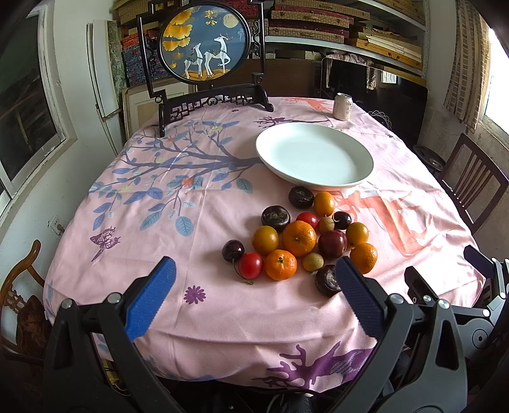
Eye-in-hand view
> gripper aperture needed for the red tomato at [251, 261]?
1.1 inches.
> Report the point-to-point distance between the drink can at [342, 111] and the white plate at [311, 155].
12.1 inches.
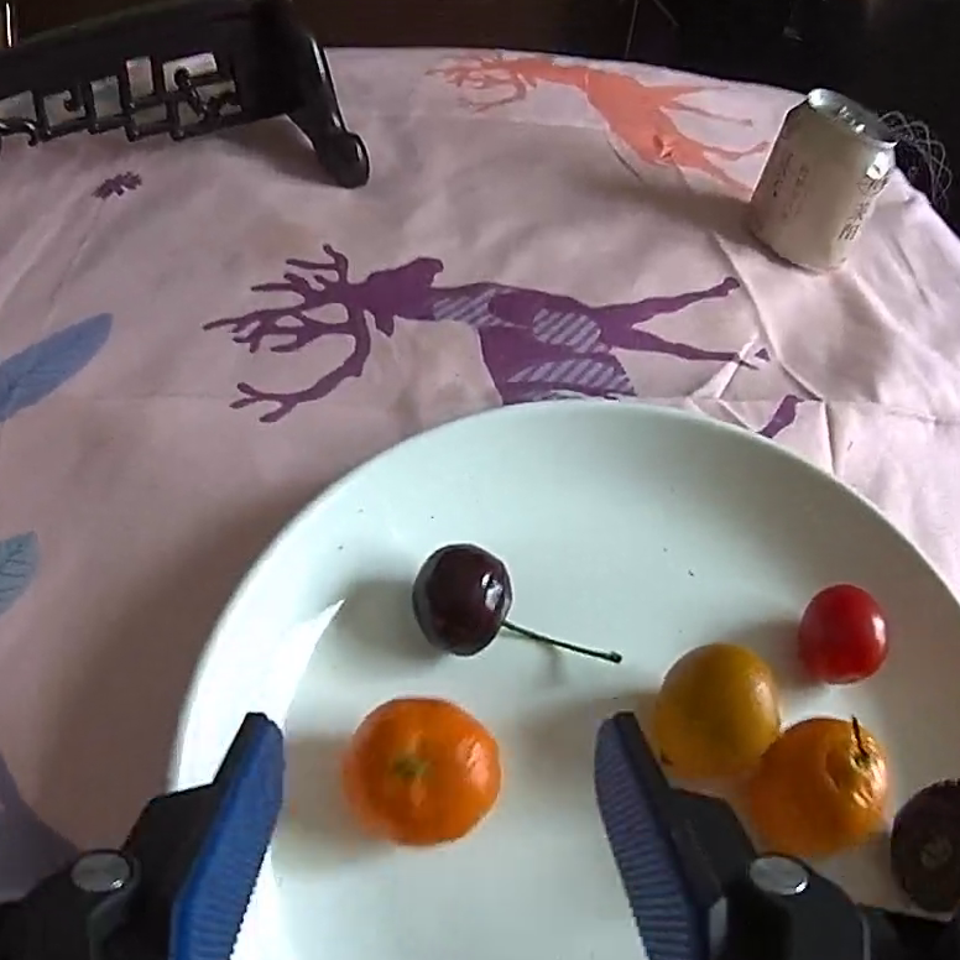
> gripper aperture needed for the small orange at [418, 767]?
1.5 inches.
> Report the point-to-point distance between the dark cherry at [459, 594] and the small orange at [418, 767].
2.0 inches.
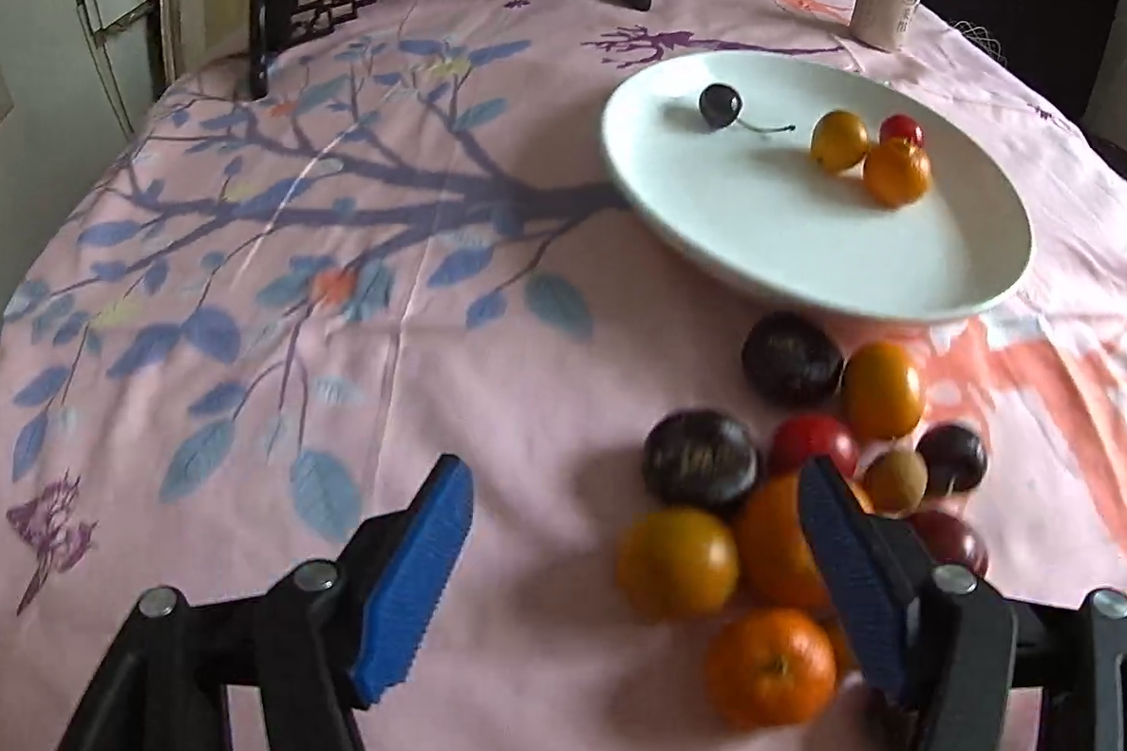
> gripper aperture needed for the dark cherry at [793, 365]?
1.6 inches.
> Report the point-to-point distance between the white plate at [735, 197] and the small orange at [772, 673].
9.3 inches.
